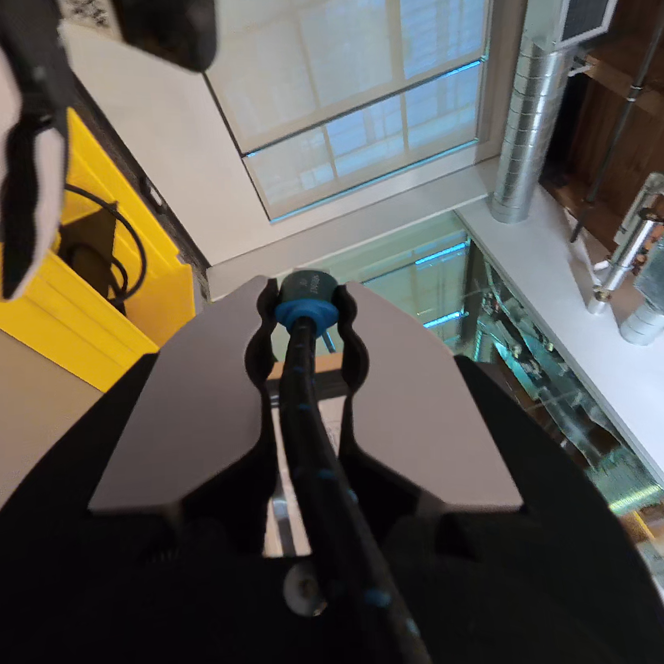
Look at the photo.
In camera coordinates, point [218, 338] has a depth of 3.9 in.
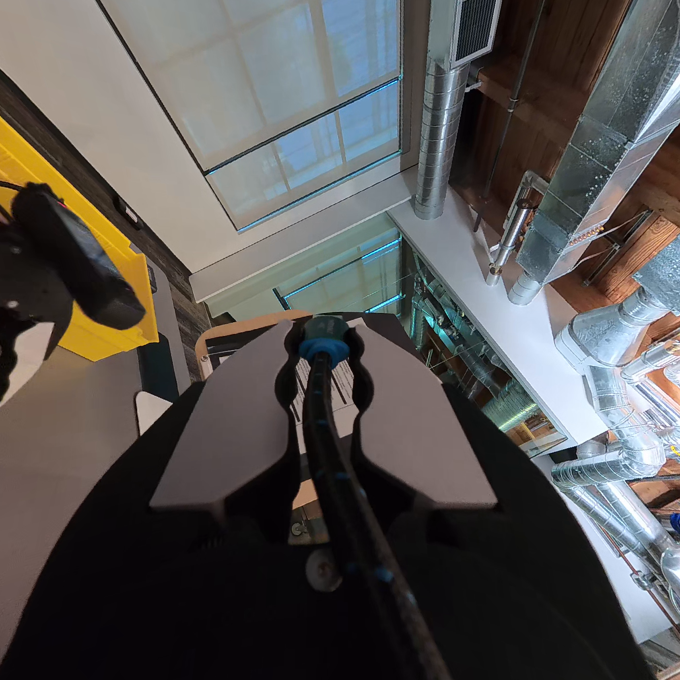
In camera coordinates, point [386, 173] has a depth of 149.1 in.
